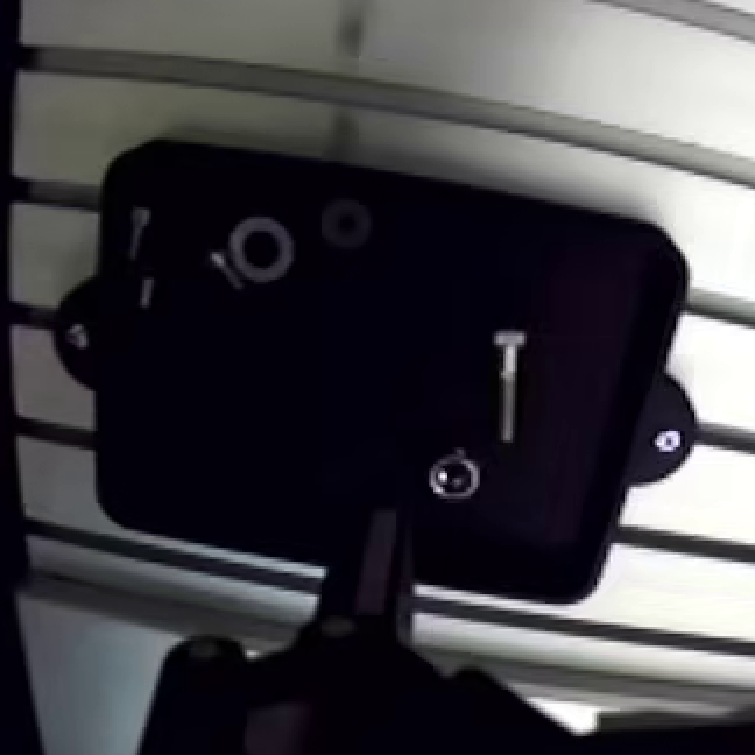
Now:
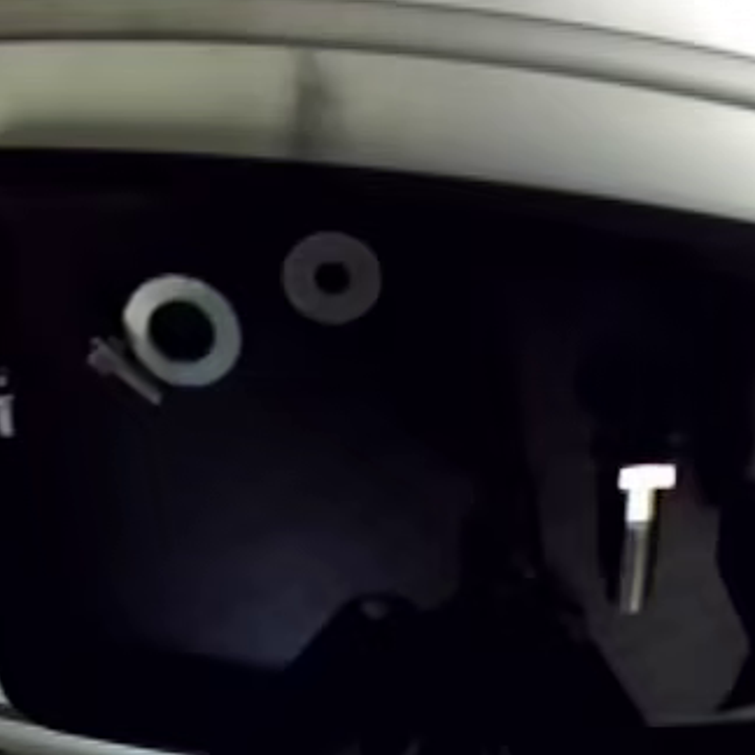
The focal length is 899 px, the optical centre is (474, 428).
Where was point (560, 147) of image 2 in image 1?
[471, 162]
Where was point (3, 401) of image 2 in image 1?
[148, 282]
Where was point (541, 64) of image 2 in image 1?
[463, 118]
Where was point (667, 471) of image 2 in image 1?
[521, 334]
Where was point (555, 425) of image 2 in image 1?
[464, 318]
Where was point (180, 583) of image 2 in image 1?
[233, 417]
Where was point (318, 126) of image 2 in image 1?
[346, 145]
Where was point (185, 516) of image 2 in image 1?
[244, 368]
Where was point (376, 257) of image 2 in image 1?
[369, 214]
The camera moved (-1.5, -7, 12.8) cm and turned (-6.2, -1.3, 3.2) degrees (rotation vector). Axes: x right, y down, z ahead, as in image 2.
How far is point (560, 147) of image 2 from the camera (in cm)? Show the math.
In image 1: (471, 162)
Lens distortion: too large to triangulate
Estimated depth ≈ 14.9 cm
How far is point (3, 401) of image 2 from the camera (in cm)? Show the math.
In image 1: (148, 282)
Lens distortion: too large to triangulate
Estimated depth ≈ 16.5 cm
